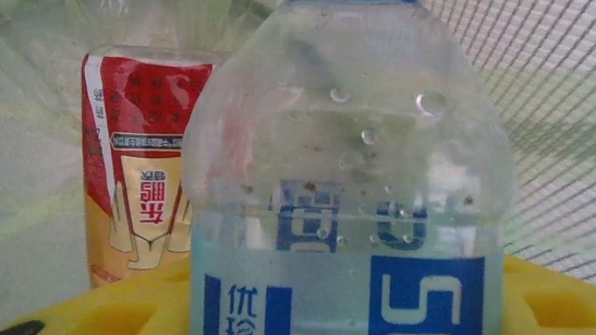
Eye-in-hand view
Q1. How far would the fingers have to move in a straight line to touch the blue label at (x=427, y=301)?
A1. roughly 0.039 metres

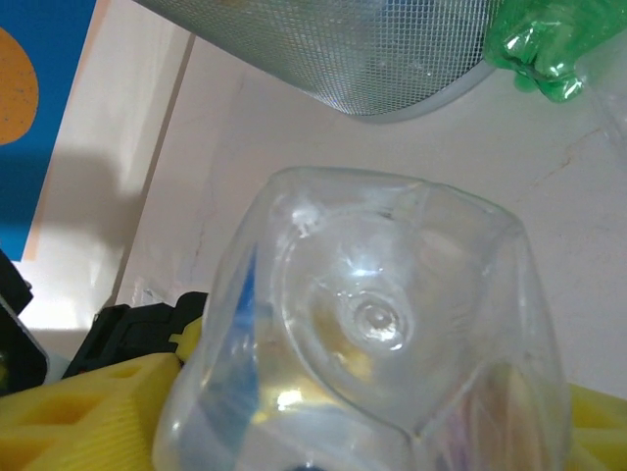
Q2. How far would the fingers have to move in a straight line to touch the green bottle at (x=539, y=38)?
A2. roughly 0.190 metres

